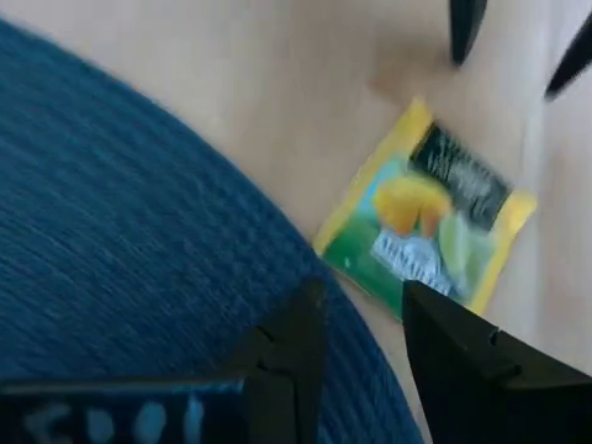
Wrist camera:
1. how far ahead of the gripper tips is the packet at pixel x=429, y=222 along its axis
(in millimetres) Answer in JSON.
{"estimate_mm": 40}
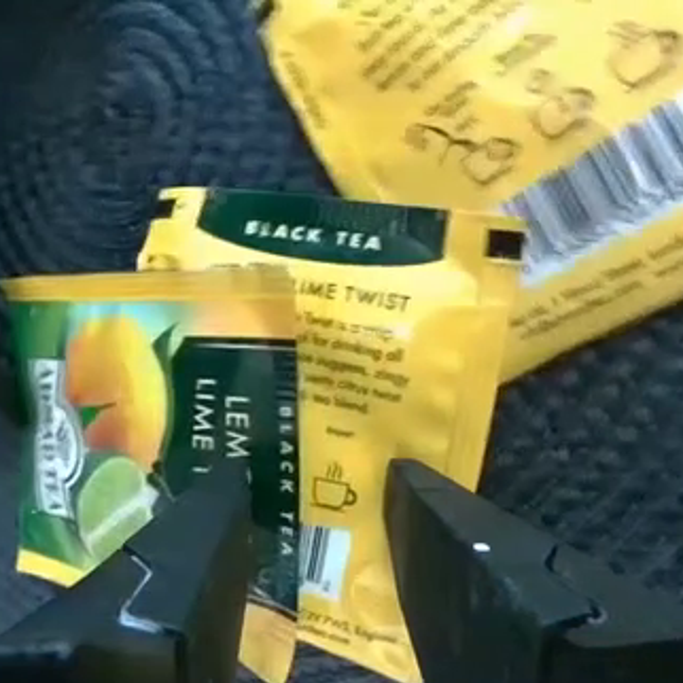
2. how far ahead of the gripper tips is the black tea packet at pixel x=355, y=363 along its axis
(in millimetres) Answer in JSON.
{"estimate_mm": 7}
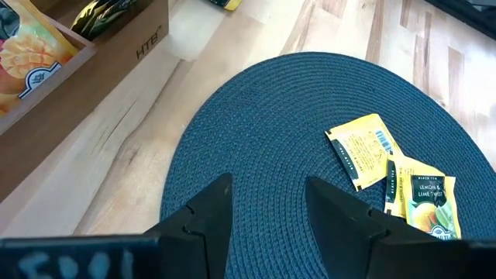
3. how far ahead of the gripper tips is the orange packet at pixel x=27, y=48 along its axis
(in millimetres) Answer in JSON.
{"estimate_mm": 64}
